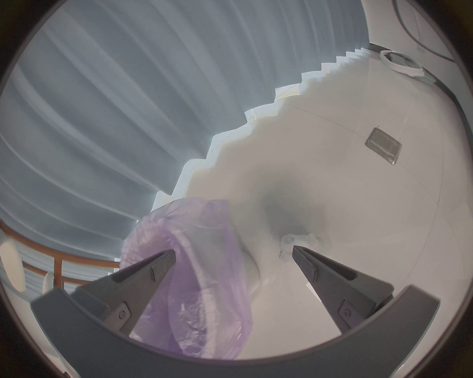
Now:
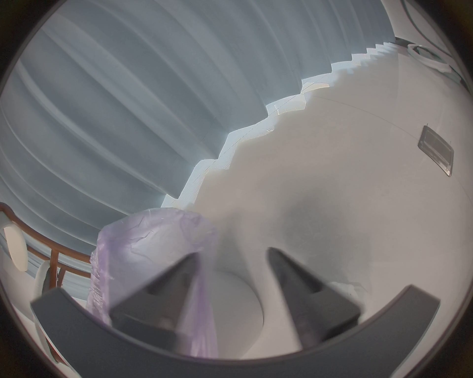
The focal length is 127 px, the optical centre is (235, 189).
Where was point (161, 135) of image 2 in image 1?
[155, 138]
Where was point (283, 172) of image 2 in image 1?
[261, 167]
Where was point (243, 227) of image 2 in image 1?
[234, 210]
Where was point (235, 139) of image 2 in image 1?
[218, 141]
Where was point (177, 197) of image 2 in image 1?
[170, 193]
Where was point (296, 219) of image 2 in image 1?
[272, 199]
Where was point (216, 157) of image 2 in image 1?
[204, 157]
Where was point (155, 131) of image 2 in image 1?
[149, 135]
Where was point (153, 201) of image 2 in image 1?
[147, 199]
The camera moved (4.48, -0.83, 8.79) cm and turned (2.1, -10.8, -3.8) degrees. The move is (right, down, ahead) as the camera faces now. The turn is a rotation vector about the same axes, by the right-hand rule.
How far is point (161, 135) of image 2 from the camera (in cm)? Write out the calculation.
Match in image 1: (155, 138)
Lens distortion: too large to triangulate
Estimated depth: about 37.5 cm
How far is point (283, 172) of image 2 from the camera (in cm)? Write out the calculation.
Match in image 1: (261, 167)
Lens distortion: small
With the camera's turn undone = (261, 167) rotated by (-2.1, 10.8, 3.8) degrees = (288, 173)
Shift in x = 288 - 283 = 5 px, too small to triangulate
Estimated depth: about 29.2 cm
